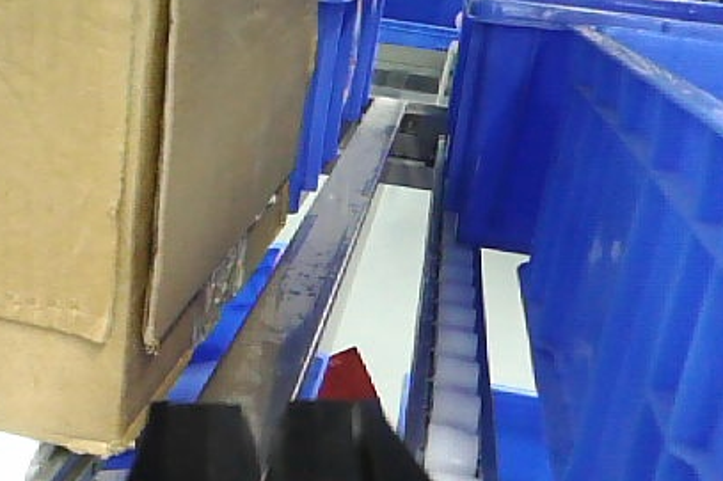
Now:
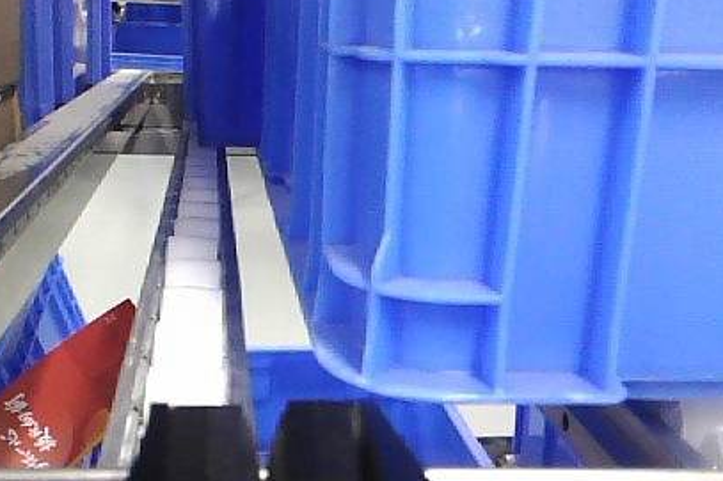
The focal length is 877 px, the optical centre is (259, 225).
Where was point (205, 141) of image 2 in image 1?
[463, 238]
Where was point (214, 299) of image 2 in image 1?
out of view
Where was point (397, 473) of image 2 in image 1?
on the gripper
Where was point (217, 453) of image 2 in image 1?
on the gripper
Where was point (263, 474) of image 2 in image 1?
on the gripper
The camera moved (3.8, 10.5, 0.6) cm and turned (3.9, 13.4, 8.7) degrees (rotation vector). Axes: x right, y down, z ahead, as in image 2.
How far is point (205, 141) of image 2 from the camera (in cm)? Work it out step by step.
In image 1: (463, 238)
Lens distortion: small
With the camera's turn undone = (463, 238) rotated by (-3.9, -13.4, -8.7) degrees = (259, 282)
Shift in y = 282 - 141 = 141 px
Pixels from centre = 282 - 225 = 57 px
Depth = (focal length × move down - pixels from centre × move ahead) / shift = (877 × 10.5 - 57 × 0.6) / 141 = (9208.5 - 34.2) / 141 = 9174.3 / 141 = 65.1 cm
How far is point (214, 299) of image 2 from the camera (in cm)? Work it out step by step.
In image 1: out of view, so can't triangulate
Depth by eye ≈ 33.3 cm
